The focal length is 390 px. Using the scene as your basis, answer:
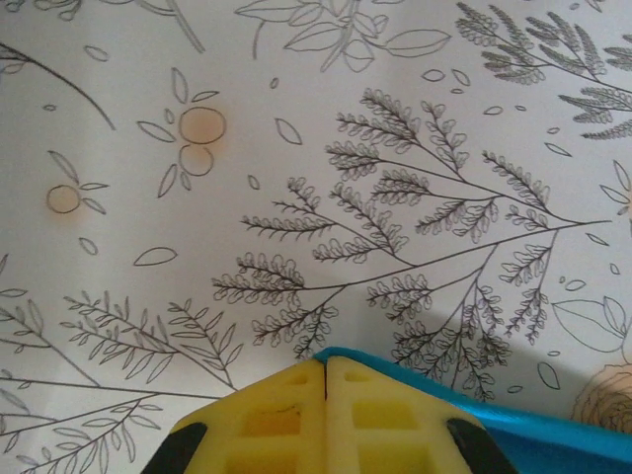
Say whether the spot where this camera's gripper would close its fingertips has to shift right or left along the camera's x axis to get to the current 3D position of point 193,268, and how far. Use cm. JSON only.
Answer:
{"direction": "left", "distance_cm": 3.7}

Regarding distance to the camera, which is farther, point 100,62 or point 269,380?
point 100,62

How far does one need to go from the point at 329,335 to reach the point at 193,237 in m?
0.047

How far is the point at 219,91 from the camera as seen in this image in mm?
109

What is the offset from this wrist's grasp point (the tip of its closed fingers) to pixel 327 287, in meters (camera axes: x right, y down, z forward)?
(0.000, -0.020, 0.016)

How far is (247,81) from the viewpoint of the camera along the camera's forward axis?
0.361 ft

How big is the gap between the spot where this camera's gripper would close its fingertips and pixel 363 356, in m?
0.019

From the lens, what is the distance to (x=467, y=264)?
4.48 inches

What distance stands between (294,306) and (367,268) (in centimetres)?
2.4

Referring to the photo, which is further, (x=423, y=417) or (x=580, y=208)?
(x=580, y=208)

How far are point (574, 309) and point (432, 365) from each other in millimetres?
48

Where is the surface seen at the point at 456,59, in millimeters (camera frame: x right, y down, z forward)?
(42, -54, 116)

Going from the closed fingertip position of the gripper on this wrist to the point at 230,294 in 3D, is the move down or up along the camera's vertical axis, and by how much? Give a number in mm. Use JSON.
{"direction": "up", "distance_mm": 18}

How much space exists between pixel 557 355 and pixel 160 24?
5.98 inches

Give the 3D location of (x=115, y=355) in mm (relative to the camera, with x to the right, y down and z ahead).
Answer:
(-55, 32, 103)

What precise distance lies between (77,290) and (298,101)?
3.17 inches

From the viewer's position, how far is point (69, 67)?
105 millimetres

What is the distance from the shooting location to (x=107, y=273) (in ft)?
0.341

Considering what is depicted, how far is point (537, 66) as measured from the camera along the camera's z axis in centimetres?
11.9

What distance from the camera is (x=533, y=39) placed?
11.9 cm

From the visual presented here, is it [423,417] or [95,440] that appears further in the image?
[95,440]

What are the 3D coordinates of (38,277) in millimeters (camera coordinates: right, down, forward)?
(-76, 11, 102)

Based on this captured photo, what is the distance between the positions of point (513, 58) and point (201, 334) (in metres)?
0.124

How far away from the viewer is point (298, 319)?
10.8 cm

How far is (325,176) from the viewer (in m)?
0.111
